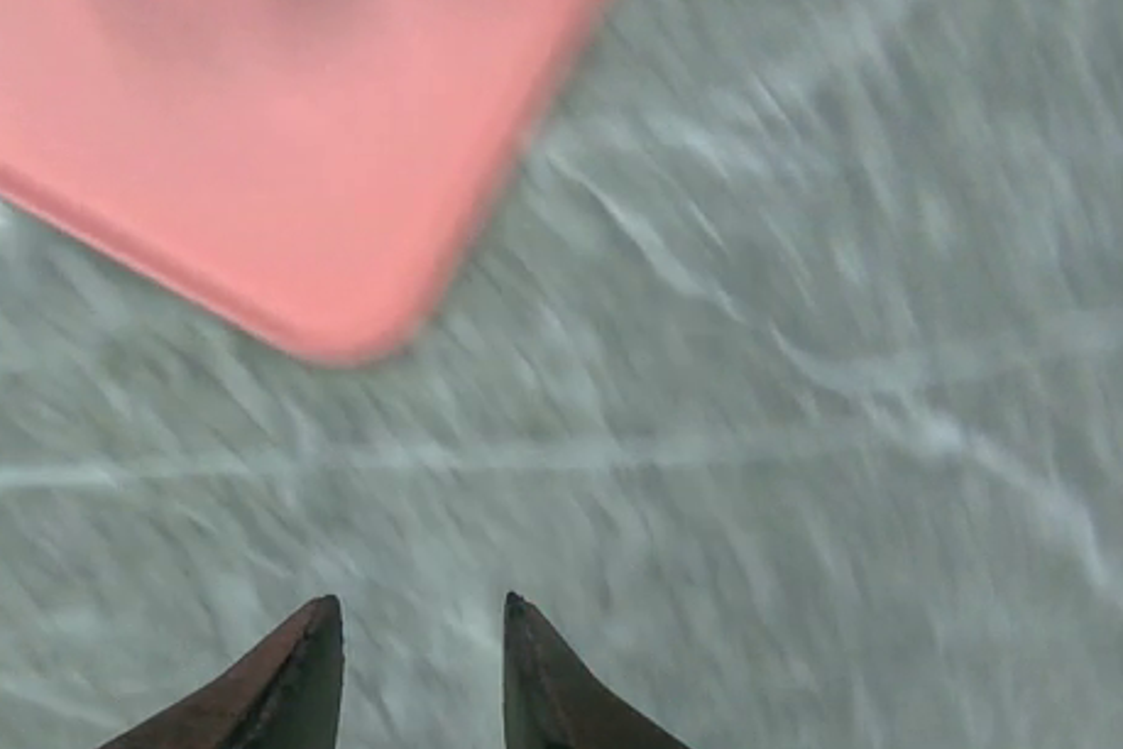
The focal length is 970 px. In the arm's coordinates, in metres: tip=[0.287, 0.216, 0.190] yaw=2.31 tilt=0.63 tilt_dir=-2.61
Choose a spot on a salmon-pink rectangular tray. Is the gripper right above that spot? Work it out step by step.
Salmon-pink rectangular tray: pixel (282, 133)
Going straight down, the gripper lands at: (361, 418)
Error right in the image ≈ -0.023 m
Error up in the image ≈ 0.090 m
Image right, in the arm's axes = (cos(yaw), sin(yaw)) = (cos(2.31), sin(2.31)) = (-0.674, 0.739)
Image up, in the arm's axes = (-sin(yaw), cos(yaw)) = (-0.739, -0.674)
Move = error right × image right + error up × image up = -0.023 × (-0.674, 0.739) + 0.090 × (-0.739, -0.674) = (-0.051, -0.078) m
Target = tip + move = (0.287, 0.216) + (-0.051, -0.078) = (0.236, 0.138) m
Distance to move = √((-0.051)² + (-0.078)²) = 0.093 m
Lined up (within 0.02 m)? 0.093 ≥ 0.02, so no
